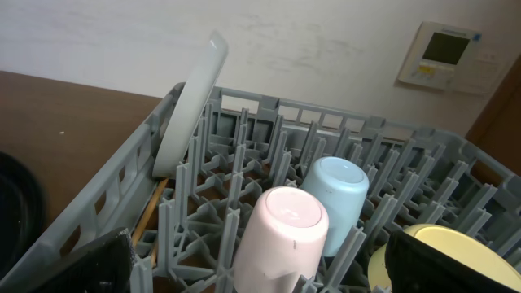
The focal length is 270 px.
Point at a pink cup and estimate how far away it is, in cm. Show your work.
Location: (279, 251)
Edges: (244, 234), (320, 255)
Apparent size = √((320 - 244)² + (255 - 234)²) = 79 px
Actual size ≈ 5.9 cm
Distance from the camera = focal length × actual size / apparent size = 270 × 5.9 / 79 = 20.2 cm
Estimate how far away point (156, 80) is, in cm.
58.7
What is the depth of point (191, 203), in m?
0.321
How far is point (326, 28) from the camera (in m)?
0.539
